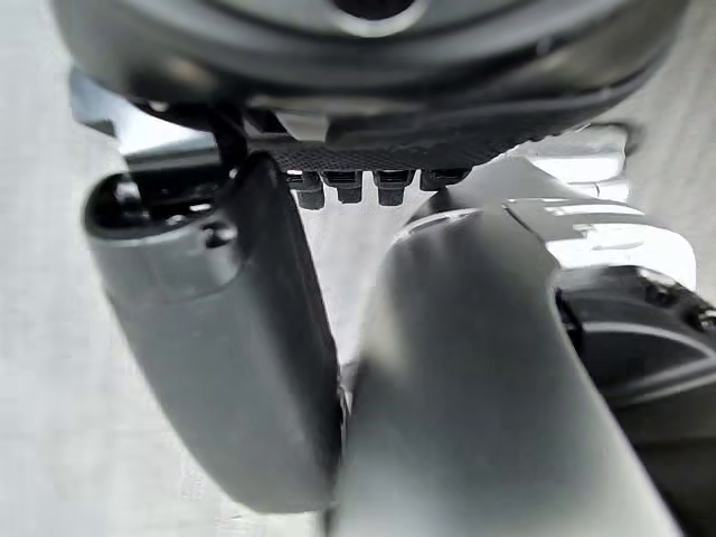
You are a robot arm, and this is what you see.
(1) Depth comparison between the spot at pixel (368,461) and the spot at pixel (473,236): which is farther? Reply in plain English.
Solution: the spot at pixel (473,236)
(2) Report the depth value at the spot at pixel (311,489). Reply in plain English.
Solution: The spot at pixel (311,489) sits about 2.7 inches away.
(3) What's the spatial distance between the spot at pixel (473,236) and the spot at pixel (97,72)? Reply in plain English.
Solution: Somewhere around 3.7 inches.
(4) Give me the direct distance from the spot at pixel (450,443) to the spot at pixel (368,461). Reply in plain English.
Solution: Just about 0.6 inches.
(5) is the spot at pixel (200,441) further away than 4.9 inches from cam
Solution: no
(6) What's the range from the camera to the spot at pixel (97,72)? Reply in plain English.
Solution: It's 1.8 inches away.
